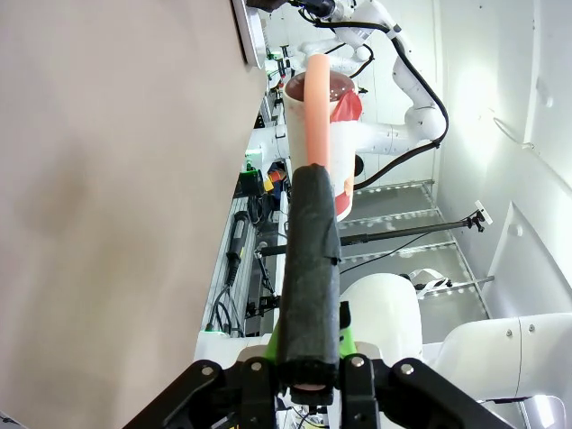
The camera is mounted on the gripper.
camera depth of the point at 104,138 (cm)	20.5
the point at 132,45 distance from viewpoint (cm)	24.3
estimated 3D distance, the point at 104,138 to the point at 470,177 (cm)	369.2
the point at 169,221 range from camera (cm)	29.4
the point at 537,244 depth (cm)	207.2
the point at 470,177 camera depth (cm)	318.1
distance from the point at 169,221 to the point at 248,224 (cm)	77.1
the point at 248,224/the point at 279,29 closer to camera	point at 248,224
